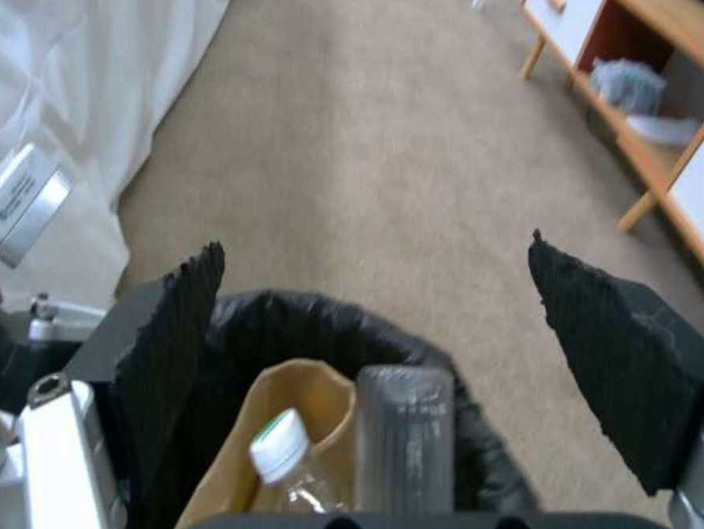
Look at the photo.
Work out how far the surface at (593, 160) is from the bottles @ (407, 438).
(1) 94.1 centimeters
(2) 141.9 centimeters
-> 2
Distance of the bottles @ (407, 438) from the lens?
(1) 17.4 centimeters
(2) 10.6 centimeters
(3) 6.4 centimeters
(4) 3.9 centimeters
-> 1
Quick one: depth of the surface at (560, 503)?
(1) 61.7 centimeters
(2) 106.7 centimeters
-> 1
distance from the surface at (699, 260) to the surface at (179, 92)?
(1) 148.5 centimeters
(2) 75.5 centimeters
(3) 105.9 centimeters
(4) 53.8 centimeters
-> 1
camera to the surface at (367, 27) longer than camera to the surface at (191, 8)?
(1) No
(2) Yes
-> 2
Can you measure the surface at (191, 8) to the surface at (366, 94)?
(1) 81.7 centimeters
(2) 120.3 centimeters
(3) 55.5 centimeters
-> 3
What's the length of the vector from the surface at (367, 27) to the surface at (560, 503)?
(1) 312.4 centimeters
(2) 144.6 centimeters
-> 2
Range to the surface at (179, 92)?
(1) 227.8 centimeters
(2) 104.3 centimeters
-> 2
